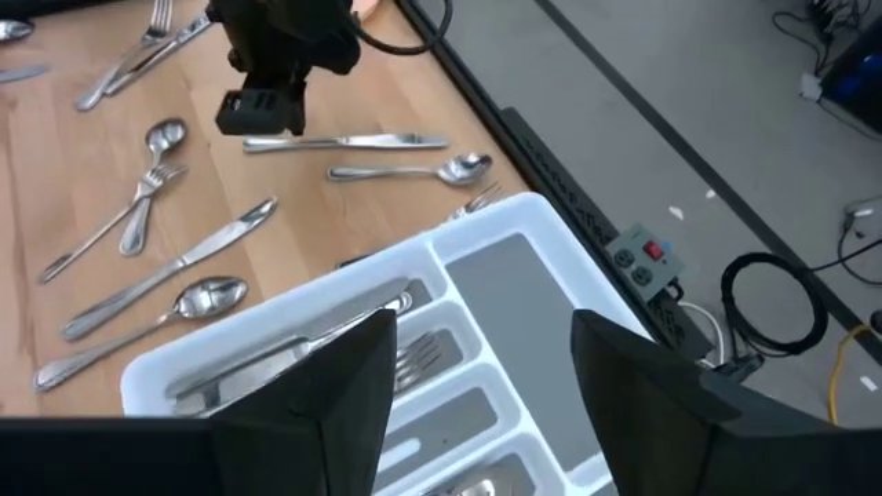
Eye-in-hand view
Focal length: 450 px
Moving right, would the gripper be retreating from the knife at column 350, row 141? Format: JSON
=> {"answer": true}
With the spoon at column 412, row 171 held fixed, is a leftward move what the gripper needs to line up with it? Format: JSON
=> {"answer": true}
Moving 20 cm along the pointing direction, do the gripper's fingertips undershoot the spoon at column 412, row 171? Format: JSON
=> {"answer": true}
